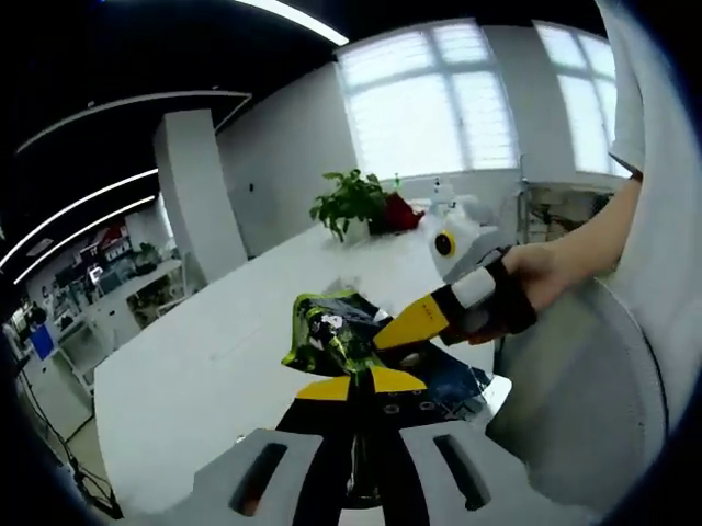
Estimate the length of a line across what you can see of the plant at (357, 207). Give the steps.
Actual size ≈ 31.0 cm
Edges: (322, 194), (382, 217)
Size in the image = √((382 − 322)² + (217 − 194)²) = 64 px
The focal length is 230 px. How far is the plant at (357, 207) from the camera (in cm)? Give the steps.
Depth = focal length × actual size ÷ size in the image = 230 × 31.0 ÷ 64 = 111.4 cm
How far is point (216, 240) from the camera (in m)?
2.647
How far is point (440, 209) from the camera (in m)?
1.282
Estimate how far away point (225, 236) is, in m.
2.770
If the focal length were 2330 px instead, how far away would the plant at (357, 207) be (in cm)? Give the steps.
Depth = focal length × actual size ÷ size in the image = 2330 × 31.0 ÷ 64 = 1128.6 cm
